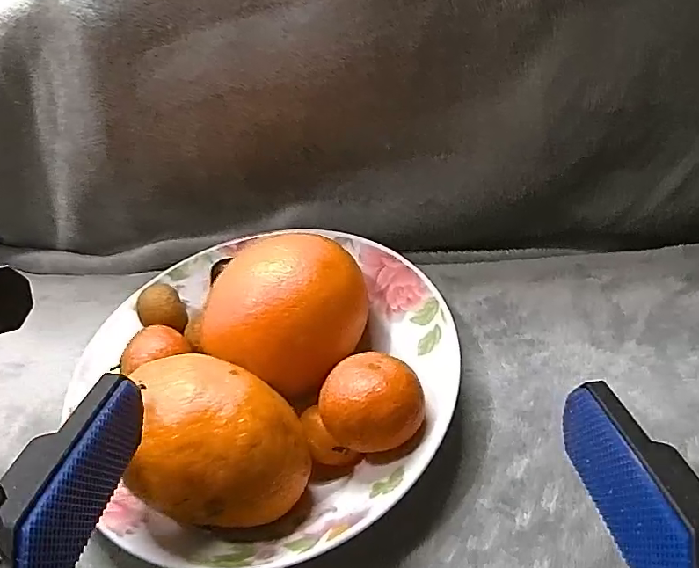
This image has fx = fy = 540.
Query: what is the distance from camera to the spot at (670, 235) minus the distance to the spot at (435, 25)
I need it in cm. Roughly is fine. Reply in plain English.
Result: That's about 4 cm.
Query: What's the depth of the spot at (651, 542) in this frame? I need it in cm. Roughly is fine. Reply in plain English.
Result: It's about 7 cm away.
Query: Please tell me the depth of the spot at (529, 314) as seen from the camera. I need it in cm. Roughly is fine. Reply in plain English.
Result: 25 cm from the camera.
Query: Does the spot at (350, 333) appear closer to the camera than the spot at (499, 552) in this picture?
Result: nope
